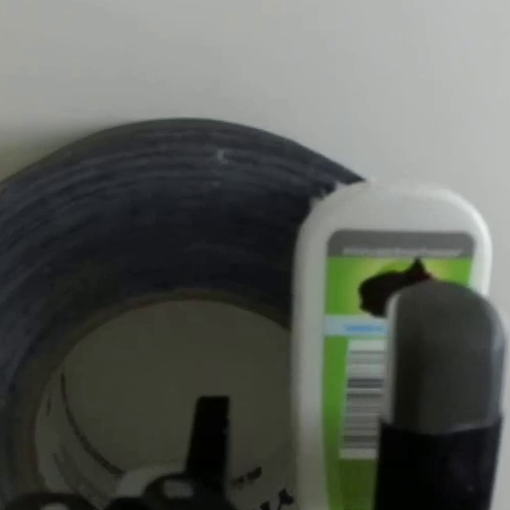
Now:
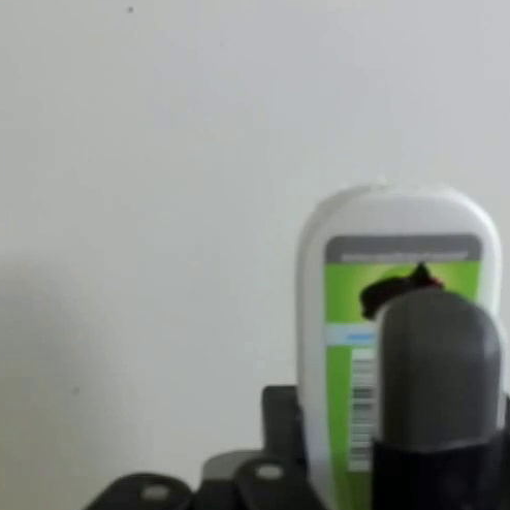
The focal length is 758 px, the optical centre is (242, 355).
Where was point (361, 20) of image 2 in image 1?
out of view
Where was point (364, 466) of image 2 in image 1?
moved
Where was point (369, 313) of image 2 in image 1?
moved
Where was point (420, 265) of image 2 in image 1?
moved
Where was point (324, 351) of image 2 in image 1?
moved
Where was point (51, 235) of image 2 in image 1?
out of view
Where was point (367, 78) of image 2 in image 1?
out of view
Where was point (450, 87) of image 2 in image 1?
out of view
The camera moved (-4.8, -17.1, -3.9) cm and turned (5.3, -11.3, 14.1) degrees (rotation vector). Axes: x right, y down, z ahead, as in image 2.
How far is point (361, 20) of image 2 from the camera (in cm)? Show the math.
Same point in image 1: out of view, so can't triangulate
Depth: about 20.3 cm
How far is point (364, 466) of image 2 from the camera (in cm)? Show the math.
Same point in image 1: it moved, so can't triangulate
Depth: about 14.7 cm
